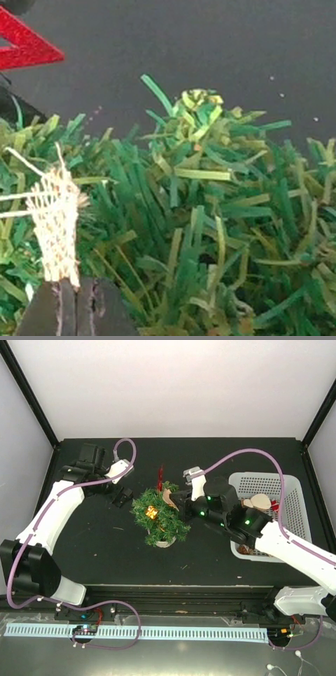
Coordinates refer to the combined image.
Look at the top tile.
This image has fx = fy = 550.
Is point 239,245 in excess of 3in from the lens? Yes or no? yes
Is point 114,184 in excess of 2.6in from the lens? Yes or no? yes
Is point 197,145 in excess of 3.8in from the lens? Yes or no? yes
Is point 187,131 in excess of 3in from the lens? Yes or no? yes
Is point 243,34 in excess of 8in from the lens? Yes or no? yes
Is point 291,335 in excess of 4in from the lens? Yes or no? yes
